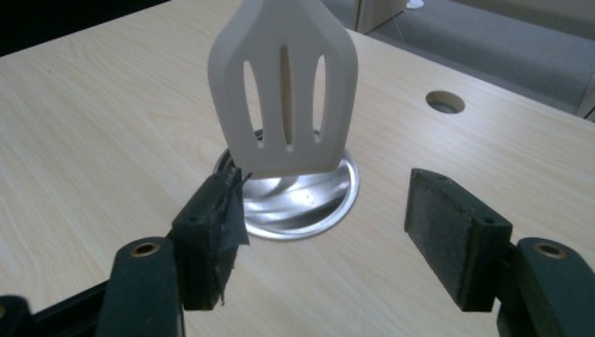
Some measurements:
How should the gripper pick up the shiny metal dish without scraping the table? Close the fingers gently on opposite sides of its rim and lift it straight up.
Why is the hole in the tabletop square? The hole in the tabletop is actually round, not square.
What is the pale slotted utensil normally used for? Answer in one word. Cooking
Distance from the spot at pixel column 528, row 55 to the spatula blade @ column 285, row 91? 2259 millimeters
